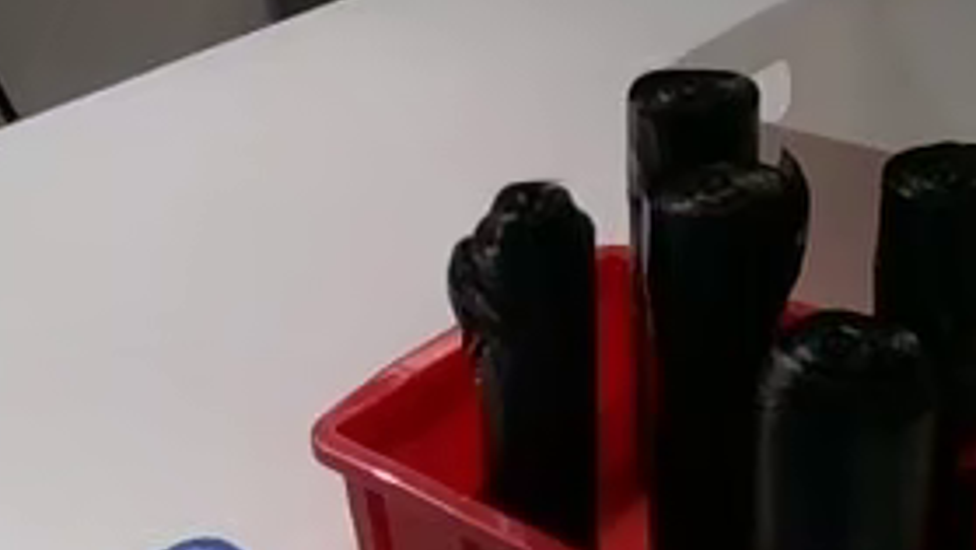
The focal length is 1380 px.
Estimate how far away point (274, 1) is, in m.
3.144
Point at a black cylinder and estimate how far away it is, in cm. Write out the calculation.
Pixel: (519, 278)
Edge pixels: (476, 370), (595, 366)
Span in pixels = √((595 - 476)² + (370 - 366)²) = 119 px
Actual span ≈ 3.7 cm
Depth = focal length × actual span / span in pixels = 1380 × 3.7 / 119 = 42.9 cm
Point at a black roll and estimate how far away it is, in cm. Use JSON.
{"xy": [946, 253], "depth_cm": 38.8}
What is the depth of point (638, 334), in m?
0.444
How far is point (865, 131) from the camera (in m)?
0.737
